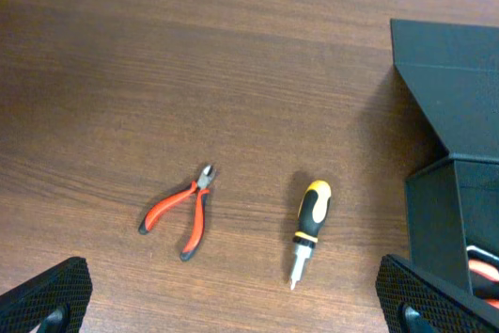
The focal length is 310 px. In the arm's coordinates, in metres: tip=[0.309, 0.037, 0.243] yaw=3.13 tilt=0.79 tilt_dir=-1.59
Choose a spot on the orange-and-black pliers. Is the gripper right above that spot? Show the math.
Orange-and-black pliers: pixel (198, 186)
Spot straight below the gripper: (232, 270)
Offset right in the picture ≈ -0.040 m
Offset up in the picture ≈ 0.092 m
Picture right, in the arm's axes = (cos(yaw), sin(yaw)) = (cos(3.13), sin(3.13)) = (-1.000, 0.012)
Picture up, in the arm's axes = (-sin(yaw), cos(yaw)) = (-0.012, -1.000)
Move = offset right × picture right + offset up × picture up = -0.040 × (-1.000, 0.012) + 0.092 × (-0.012, -1.000) = (0.039, -0.092) m
Target = tip + move = (0.309, 0.037) + (0.039, -0.092) = (0.348, -0.055) m
Length of the move = √(0.039² + (-0.092)²) = 0.100 m
Lined up (within 0.02 m)? 0.100 ≥ 0.02, so no
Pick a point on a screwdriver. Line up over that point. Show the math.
Screwdriver: pixel (317, 196)
Spot straight below the gripper: (232, 270)
Offset right in the picture ≈ 0.091 m
Offset up in the picture ≈ 0.077 m
Picture right, in the arm's axes = (cos(yaw), sin(yaw)) = (cos(3.13), sin(3.13)) = (-1.000, 0.012)
Picture up, in the arm's axes = (-sin(yaw), cos(yaw)) = (-0.012, -1.000)
Move = offset right × picture right + offset up × picture up = 0.091 × (-1.000, 0.012) + 0.077 × (-0.012, -1.000) = (-0.092, -0.076) m
Target = tip + move = (0.309, 0.037) + (-0.092, -0.076) = (0.217, -0.039) m
Length of the move = √((-0.092)² + (-0.076)²) = 0.119 m
Lined up before moving (within 0.02 m)? 0.119 ≥ 0.02, so no
